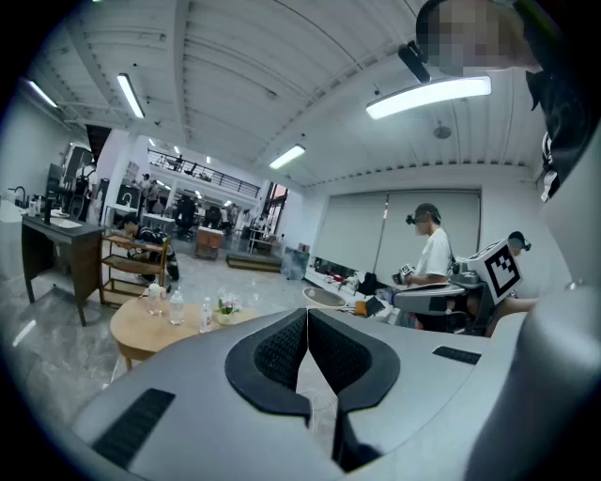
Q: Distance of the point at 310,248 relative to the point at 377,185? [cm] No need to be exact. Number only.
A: 232
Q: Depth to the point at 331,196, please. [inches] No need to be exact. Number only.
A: 154
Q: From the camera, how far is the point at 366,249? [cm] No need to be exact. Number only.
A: 289
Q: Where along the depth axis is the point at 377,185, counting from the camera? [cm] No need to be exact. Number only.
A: 263
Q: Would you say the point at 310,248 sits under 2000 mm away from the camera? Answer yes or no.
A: No
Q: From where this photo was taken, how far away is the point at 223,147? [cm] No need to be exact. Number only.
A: 295
